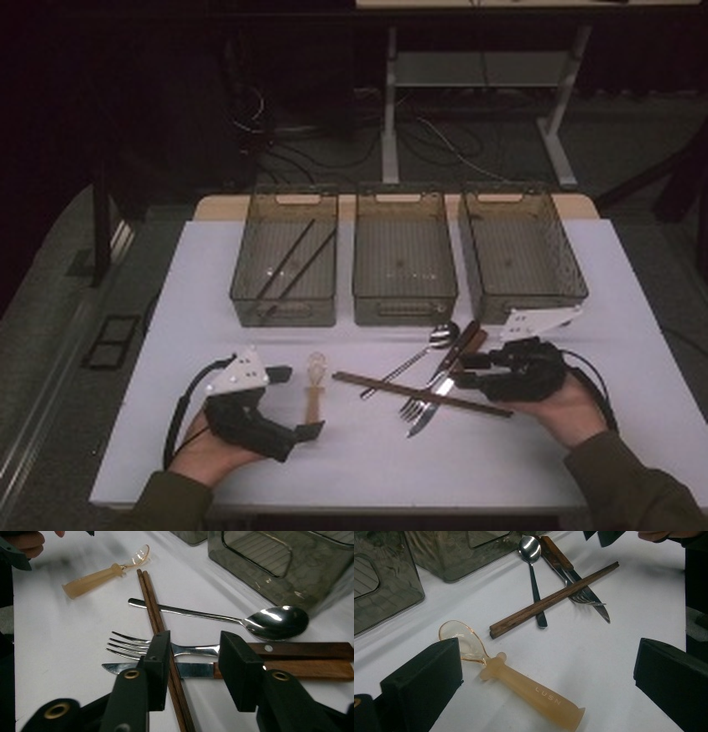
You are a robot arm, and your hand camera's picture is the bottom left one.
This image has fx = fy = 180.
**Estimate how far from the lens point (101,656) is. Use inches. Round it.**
Looks like 7 in.

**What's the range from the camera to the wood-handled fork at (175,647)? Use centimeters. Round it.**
The camera is 17 cm from the wood-handled fork at (175,647).

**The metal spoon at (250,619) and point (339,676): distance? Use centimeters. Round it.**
roughly 8 cm

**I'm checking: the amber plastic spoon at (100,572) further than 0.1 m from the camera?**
Yes

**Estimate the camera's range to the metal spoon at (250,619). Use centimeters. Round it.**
17 cm or so.

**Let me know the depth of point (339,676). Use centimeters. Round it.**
12 cm.

